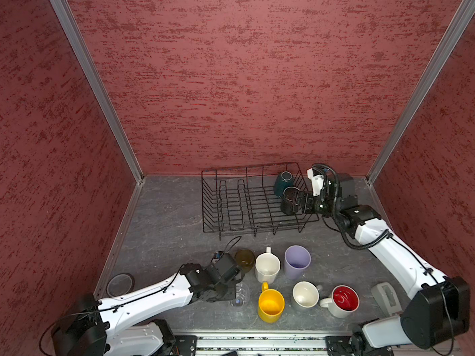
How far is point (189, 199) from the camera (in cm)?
114.9
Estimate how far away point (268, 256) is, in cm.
84.2
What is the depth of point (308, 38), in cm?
78.7
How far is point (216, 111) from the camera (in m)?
0.99
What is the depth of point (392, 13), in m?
0.74
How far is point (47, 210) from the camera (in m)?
0.69
